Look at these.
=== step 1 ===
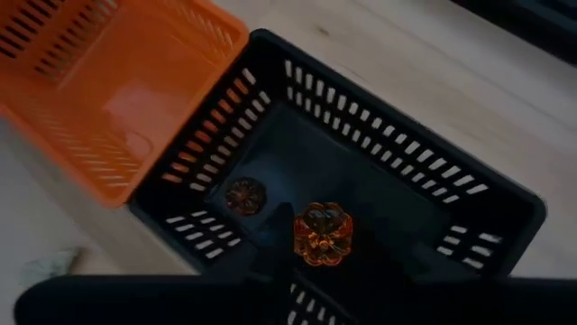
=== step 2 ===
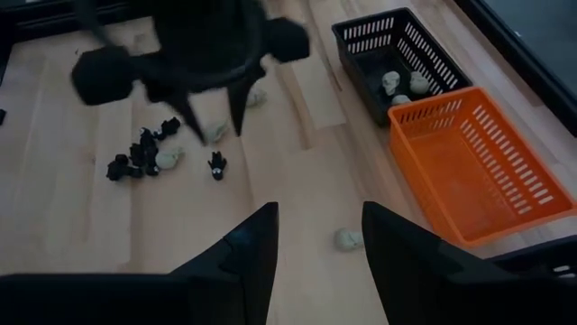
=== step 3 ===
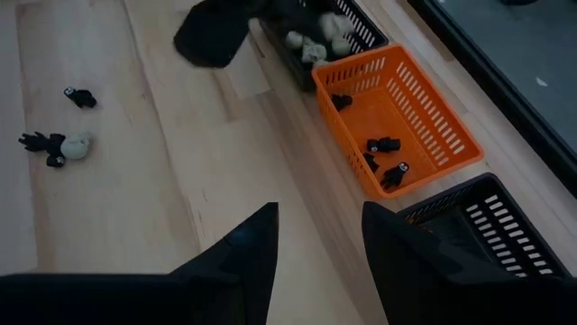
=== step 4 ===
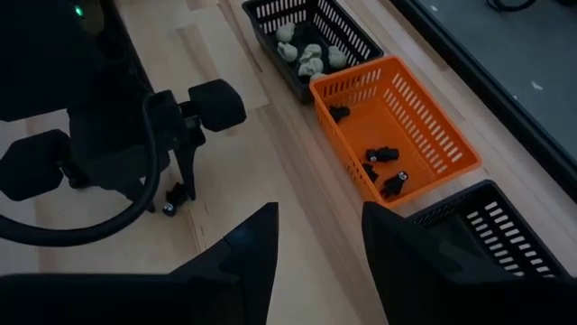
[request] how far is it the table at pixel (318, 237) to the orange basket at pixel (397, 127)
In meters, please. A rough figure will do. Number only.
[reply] 0.17
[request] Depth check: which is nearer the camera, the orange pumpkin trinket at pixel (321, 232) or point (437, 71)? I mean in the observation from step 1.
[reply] orange pumpkin trinket at pixel (321, 232)
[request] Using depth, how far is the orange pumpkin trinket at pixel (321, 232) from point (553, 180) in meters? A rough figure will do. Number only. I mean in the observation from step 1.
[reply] 0.16
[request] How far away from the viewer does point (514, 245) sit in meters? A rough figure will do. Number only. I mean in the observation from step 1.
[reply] 0.12
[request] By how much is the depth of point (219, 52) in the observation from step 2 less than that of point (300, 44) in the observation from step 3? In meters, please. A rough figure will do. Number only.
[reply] 0.19
